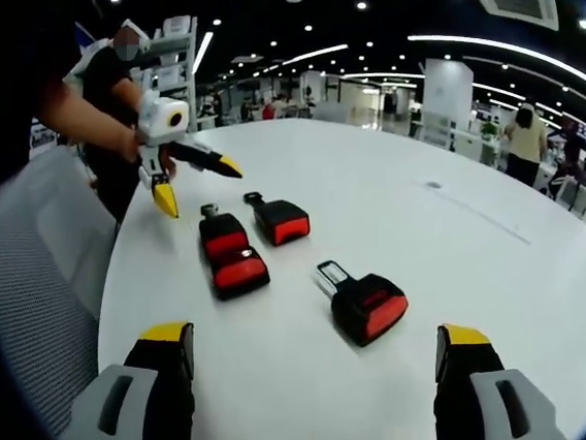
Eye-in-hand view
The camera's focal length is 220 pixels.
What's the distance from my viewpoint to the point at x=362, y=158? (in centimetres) 59.6 centimetres
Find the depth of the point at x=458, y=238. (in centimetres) 25.2 centimetres
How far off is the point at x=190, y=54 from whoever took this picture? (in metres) 1.807 metres
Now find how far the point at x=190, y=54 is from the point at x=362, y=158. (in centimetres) 256.9 centimetres
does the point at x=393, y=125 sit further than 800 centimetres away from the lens no
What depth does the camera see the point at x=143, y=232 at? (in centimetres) 29.2 centimetres
